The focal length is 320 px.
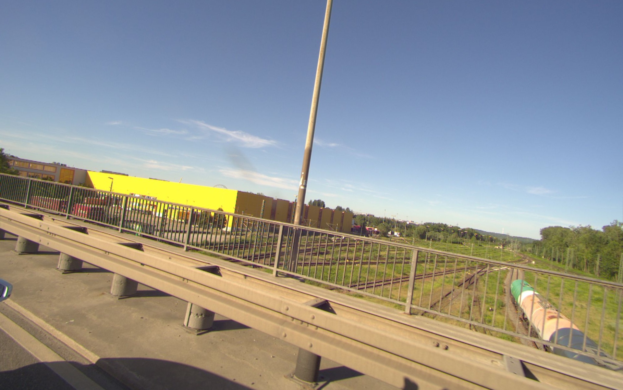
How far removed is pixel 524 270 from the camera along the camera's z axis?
4.12 m

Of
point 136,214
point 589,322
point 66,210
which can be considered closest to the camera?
point 136,214

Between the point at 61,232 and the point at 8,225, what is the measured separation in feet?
5.57

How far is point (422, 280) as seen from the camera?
67.0 m

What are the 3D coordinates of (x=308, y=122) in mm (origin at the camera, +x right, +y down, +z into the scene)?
(-79, -1492, 6127)

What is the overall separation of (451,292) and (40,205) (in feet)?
196

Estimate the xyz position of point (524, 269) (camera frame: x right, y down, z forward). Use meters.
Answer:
(2.72, 0.81, 4.12)

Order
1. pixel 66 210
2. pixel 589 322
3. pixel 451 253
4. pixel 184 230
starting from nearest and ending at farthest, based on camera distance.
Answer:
1. pixel 451 253
2. pixel 184 230
3. pixel 66 210
4. pixel 589 322

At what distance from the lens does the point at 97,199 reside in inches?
357

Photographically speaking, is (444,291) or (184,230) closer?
(184,230)

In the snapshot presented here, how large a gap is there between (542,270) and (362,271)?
200 feet

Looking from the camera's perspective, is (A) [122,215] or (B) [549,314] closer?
(A) [122,215]

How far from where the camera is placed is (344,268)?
62653mm

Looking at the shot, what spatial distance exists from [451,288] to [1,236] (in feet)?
215

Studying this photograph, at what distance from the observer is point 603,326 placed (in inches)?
1848

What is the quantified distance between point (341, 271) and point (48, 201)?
51.5 meters

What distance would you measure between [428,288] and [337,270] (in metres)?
16.3

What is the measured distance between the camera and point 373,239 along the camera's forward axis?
515 centimetres

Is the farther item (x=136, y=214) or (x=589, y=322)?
(x=589, y=322)

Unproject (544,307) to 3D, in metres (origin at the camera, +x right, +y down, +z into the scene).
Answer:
(24.07, 10.35, 33.32)

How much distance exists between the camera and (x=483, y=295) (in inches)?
2201

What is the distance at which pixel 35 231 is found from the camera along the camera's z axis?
14.8 ft

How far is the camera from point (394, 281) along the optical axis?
2405 inches
